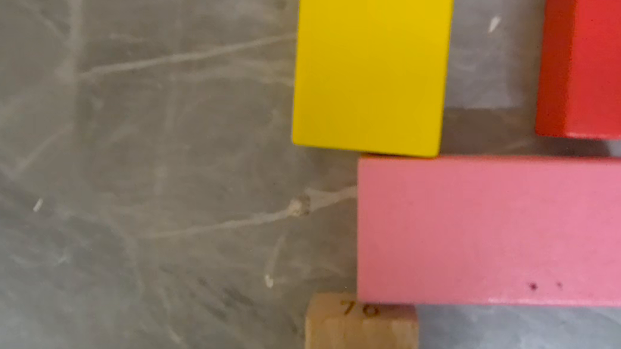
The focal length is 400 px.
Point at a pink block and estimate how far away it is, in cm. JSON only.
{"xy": [474, 228], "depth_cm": 8.2}
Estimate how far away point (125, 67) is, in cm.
9.4
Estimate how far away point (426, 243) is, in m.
0.082
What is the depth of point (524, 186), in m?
0.080
